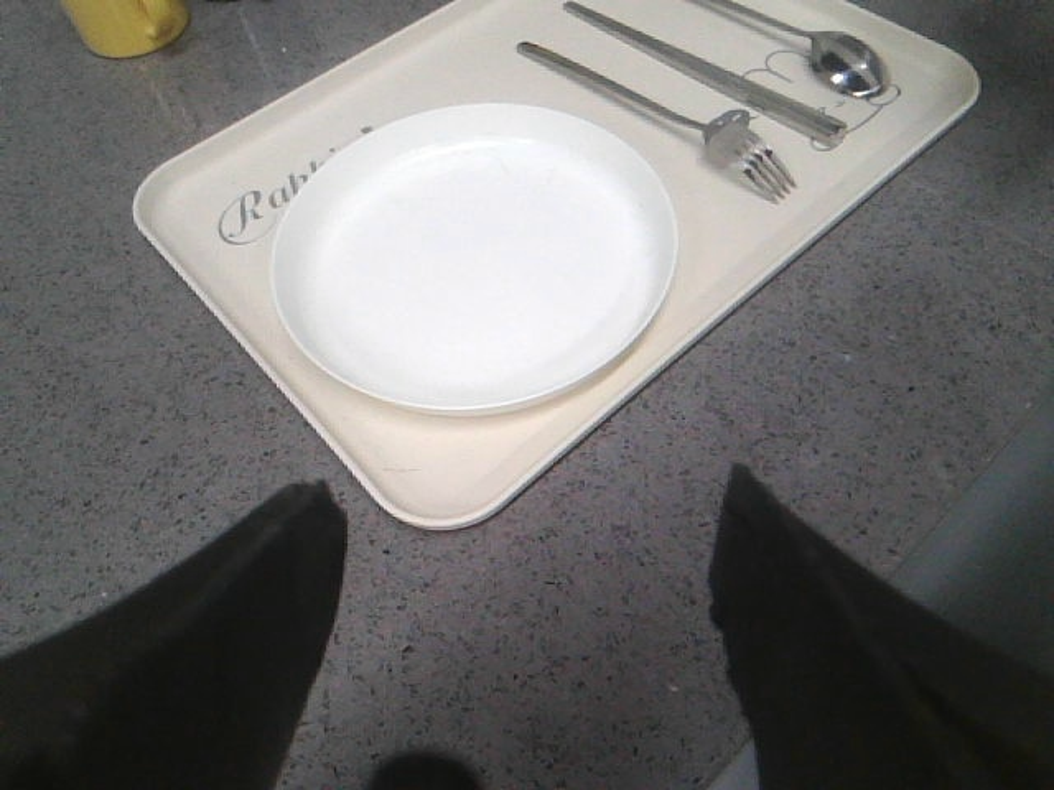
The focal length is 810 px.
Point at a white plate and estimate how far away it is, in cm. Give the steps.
Position in the image: (478, 254)
Edges: (274, 258), (676, 258)
Size in pixels = 676 − 274 = 402 px
Actual size ≈ 18.0 cm
Depth = focal length × actual size / size in pixels = 810 × 18.0 / 402 = 36.3 cm
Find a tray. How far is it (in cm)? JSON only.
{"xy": [440, 473], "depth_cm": 32.1}
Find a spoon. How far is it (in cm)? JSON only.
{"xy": [853, 69], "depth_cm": 43.3}
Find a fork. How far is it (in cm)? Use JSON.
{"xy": [733, 147], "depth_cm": 39.9}
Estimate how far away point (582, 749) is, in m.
0.264
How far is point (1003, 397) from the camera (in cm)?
32.6
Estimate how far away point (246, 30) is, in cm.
51.0
